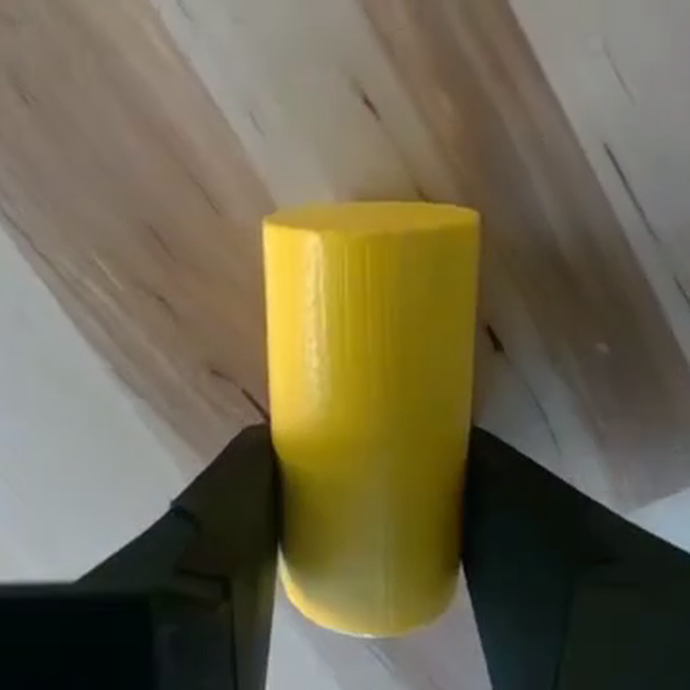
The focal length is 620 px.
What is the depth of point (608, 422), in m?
0.103
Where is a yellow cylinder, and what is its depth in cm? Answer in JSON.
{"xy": [368, 261], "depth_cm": 7.5}
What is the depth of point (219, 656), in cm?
6.5
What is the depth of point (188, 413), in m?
0.112
